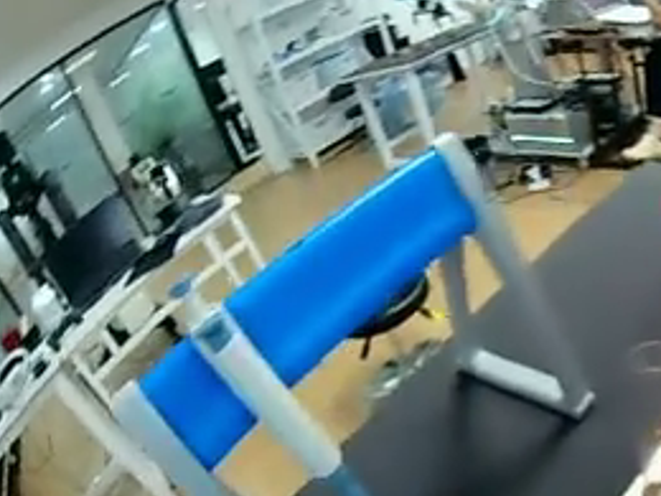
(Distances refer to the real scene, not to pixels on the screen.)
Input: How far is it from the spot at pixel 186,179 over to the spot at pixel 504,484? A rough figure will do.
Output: 229 inches
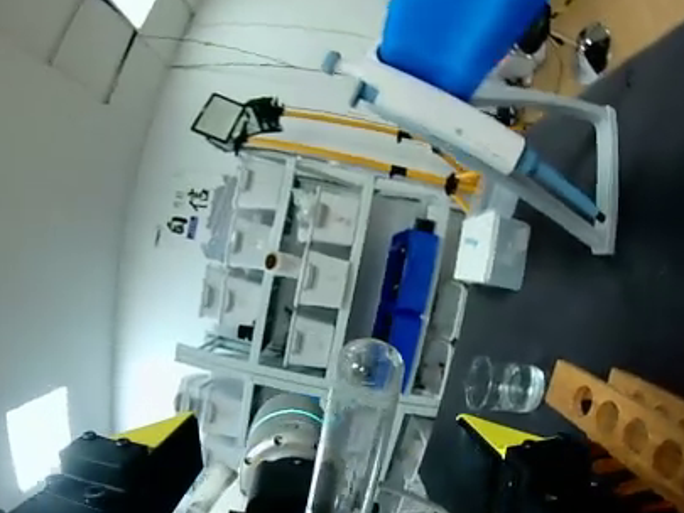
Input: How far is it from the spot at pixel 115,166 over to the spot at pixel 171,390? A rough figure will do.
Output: 67 inches
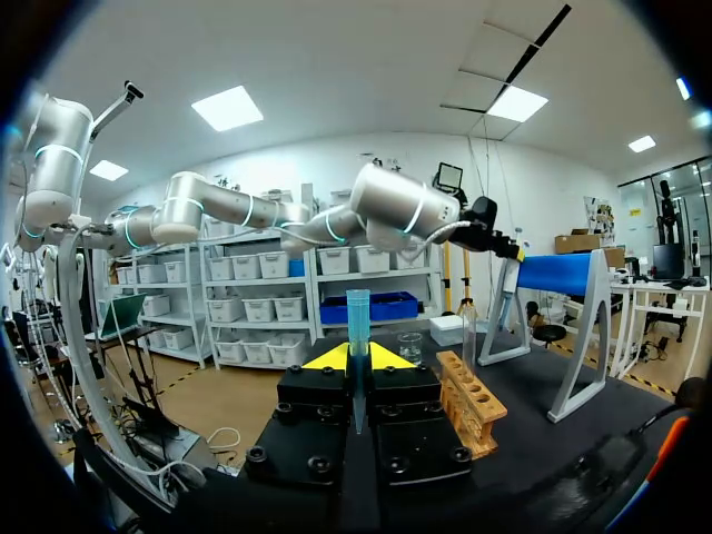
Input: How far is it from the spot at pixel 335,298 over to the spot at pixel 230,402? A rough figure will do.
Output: 59 inches
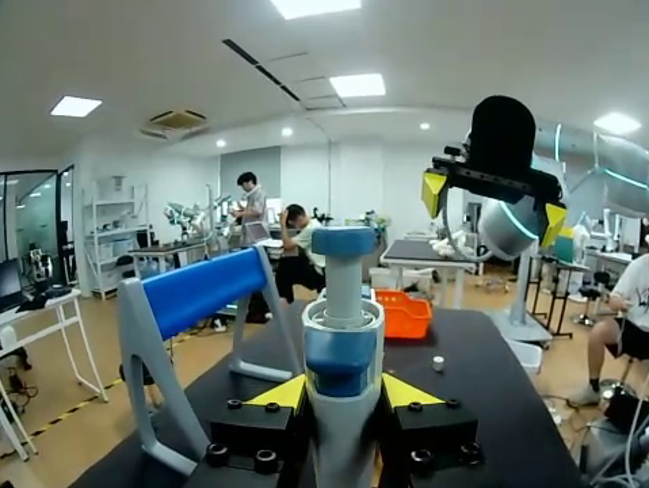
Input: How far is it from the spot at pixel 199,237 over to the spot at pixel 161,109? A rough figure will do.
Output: 75 inches
